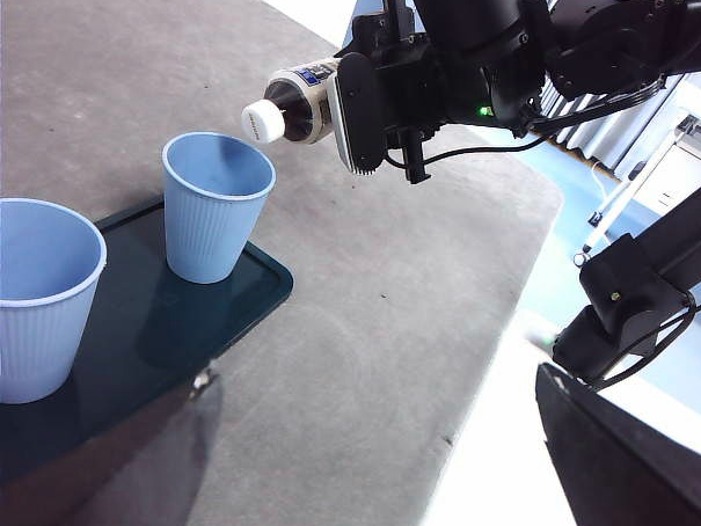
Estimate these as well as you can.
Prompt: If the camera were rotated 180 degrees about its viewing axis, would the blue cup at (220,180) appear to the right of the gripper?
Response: yes

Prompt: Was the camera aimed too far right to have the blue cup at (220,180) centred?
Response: yes

